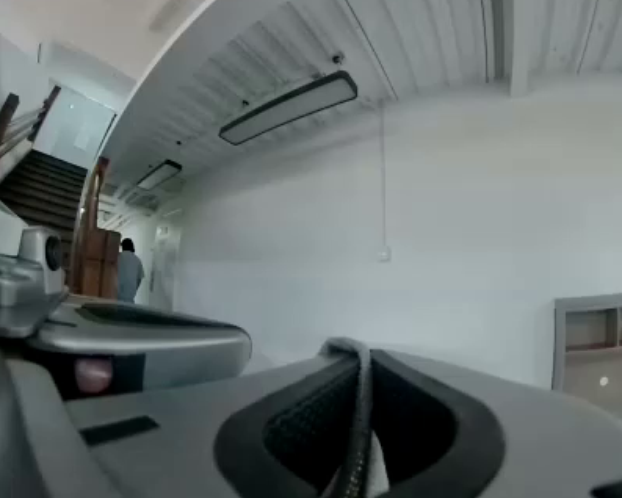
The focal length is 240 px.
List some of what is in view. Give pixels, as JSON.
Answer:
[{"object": "cloth", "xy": [343, 470]}]

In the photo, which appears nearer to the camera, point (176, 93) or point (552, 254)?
point (552, 254)

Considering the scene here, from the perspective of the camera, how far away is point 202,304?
2863 millimetres

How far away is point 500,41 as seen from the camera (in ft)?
2.83

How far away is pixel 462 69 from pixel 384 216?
4.139 ft

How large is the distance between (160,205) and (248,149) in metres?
2.87

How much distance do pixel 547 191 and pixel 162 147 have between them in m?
3.96

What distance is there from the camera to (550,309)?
0.84 meters

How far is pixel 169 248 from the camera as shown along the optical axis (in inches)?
148.16

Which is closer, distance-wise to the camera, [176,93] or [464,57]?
[464,57]

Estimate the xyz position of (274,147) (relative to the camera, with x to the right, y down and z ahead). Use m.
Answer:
(-0.418, -1.082, 2.462)

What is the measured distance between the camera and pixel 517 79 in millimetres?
923

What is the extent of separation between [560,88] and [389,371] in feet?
6.88

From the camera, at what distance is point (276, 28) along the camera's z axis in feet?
3.94

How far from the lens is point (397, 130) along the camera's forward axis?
1.58 metres

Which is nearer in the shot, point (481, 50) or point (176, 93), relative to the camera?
point (481, 50)

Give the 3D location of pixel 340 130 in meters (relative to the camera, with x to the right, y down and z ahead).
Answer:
(0.233, -1.046, 1.930)

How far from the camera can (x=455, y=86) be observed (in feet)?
4.34
